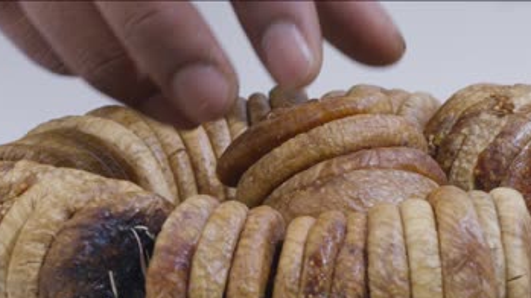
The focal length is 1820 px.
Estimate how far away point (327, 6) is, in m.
0.351
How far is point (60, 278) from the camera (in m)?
0.387
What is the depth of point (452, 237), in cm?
37.5
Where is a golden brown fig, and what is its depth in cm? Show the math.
Position in the image: (324, 149)
Opposite edges: (238, 184), (406, 120)
Span in pixels = √((406 - 238)² + (184 - 120)²) = 180 px
Physical span ≈ 4.3 cm
Distance from the camera = focal length × physical span / span in pixels = 1820 × 4.3 / 180 = 43.5 cm
